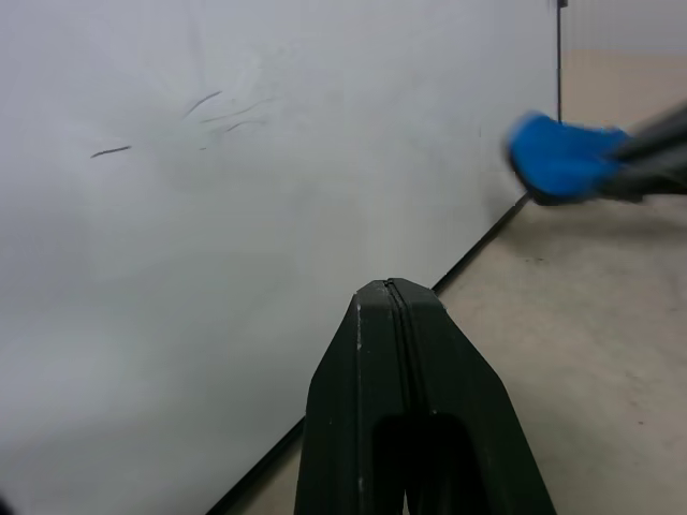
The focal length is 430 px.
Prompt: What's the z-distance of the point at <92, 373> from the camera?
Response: Roughly 8.9 centimeters.

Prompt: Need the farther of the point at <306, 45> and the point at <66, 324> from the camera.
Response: The point at <306, 45> is farther.

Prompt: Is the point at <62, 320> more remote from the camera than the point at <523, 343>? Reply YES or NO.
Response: NO.

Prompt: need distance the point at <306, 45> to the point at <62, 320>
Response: About 9.1 centimeters apart.

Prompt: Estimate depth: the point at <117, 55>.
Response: Around 8.6 centimeters.

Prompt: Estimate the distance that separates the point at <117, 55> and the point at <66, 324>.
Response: roughly 5.6 centimeters

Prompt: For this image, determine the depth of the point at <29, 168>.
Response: Roughly 7.8 centimeters.

